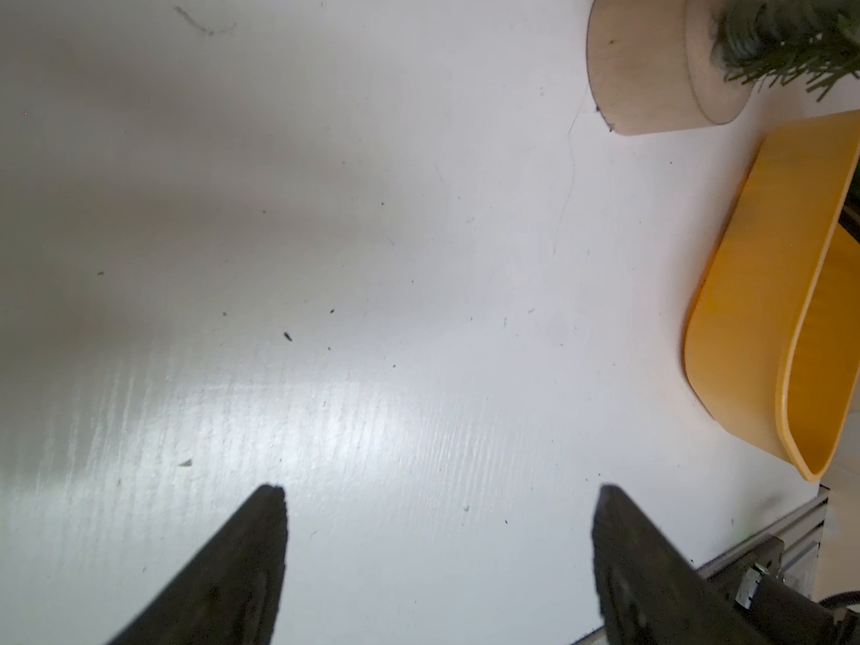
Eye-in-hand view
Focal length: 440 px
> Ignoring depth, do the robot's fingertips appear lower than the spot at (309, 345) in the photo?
yes
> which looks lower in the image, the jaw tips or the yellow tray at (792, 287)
the jaw tips
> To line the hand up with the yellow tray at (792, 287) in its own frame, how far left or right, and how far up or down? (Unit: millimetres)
right 207 millimetres / down 43 millimetres
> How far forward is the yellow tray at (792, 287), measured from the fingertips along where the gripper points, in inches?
roughly 6.4 inches
